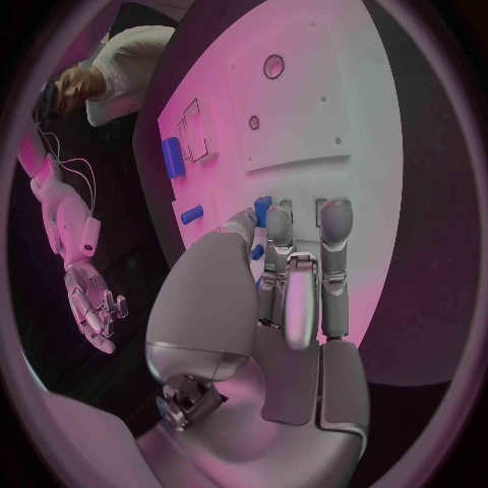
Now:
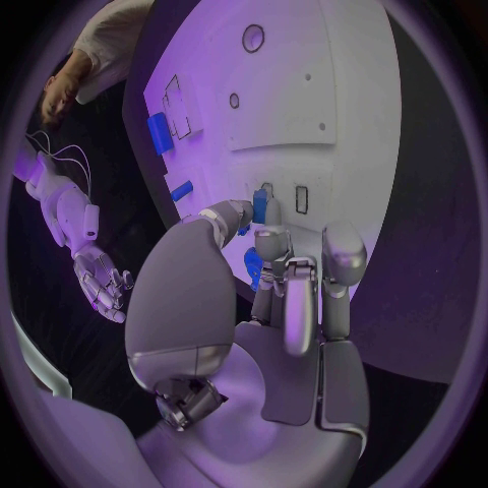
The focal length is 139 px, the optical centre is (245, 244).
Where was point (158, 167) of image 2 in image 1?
[166, 194]
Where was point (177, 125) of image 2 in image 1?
[192, 148]
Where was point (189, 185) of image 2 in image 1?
[200, 209]
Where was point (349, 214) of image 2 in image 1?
[366, 221]
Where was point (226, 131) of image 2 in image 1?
[244, 152]
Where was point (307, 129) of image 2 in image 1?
[324, 144]
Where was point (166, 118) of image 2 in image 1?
[179, 143]
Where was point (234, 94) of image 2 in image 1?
[254, 116]
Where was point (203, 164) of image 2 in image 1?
[216, 188]
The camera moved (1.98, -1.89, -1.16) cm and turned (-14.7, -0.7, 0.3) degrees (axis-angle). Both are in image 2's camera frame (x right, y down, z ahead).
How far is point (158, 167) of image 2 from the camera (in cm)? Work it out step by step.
Match in image 1: (166, 194)
Lens distortion: too large to triangulate
Estimated depth ≈ 30.1 cm
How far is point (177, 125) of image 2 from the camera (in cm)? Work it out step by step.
Match in image 1: (192, 148)
Lens distortion: too large to triangulate
Estimated depth ≈ 15.3 cm
